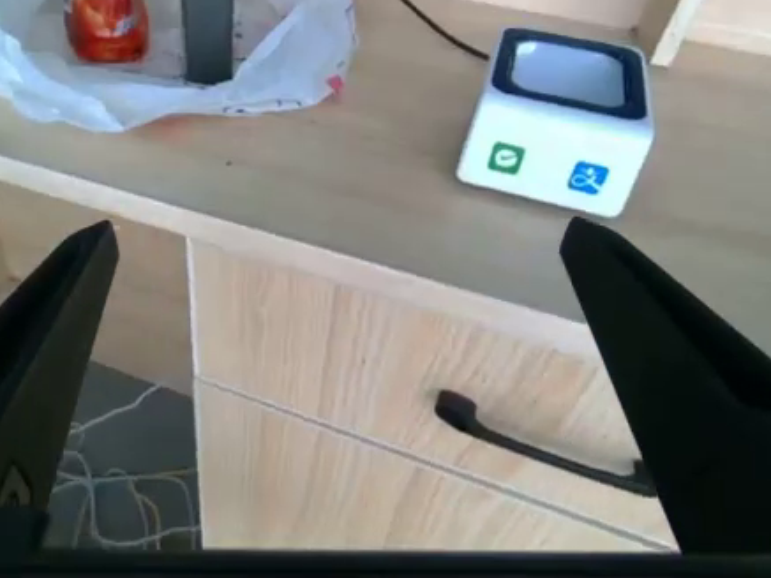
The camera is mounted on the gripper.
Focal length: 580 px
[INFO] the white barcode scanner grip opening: 3.6 inches.
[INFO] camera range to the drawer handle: 13.3 inches.
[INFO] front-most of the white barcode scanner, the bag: The white barcode scanner.
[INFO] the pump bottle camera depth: 15.3 inches.
